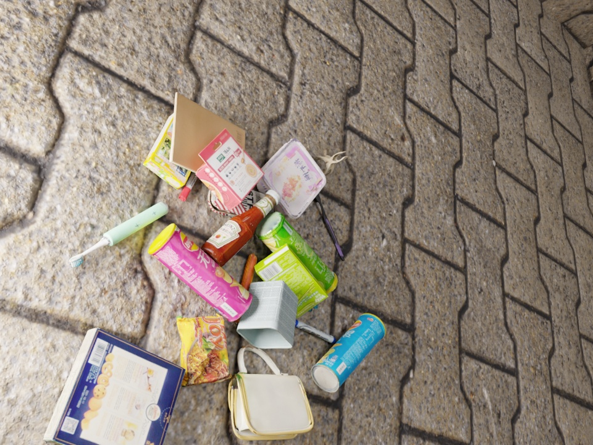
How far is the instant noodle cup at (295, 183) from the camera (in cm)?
129.6
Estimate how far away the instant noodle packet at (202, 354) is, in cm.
104.5
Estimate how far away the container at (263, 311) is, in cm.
112.4
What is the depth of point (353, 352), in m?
1.220
